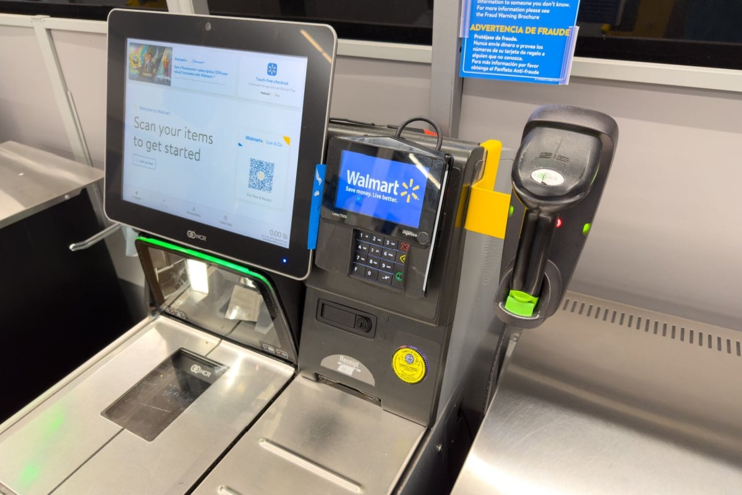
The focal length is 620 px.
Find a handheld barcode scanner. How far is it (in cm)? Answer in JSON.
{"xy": [551, 208], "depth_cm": 66.3}
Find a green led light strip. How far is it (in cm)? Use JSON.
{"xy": [204, 258], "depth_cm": 98.5}
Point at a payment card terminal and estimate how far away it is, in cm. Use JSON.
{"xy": [383, 210], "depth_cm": 81.5}
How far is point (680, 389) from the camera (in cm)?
87.0
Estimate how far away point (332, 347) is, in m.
0.94
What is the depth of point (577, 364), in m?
0.92
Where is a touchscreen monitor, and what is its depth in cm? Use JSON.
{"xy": [216, 133], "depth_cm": 90.9}
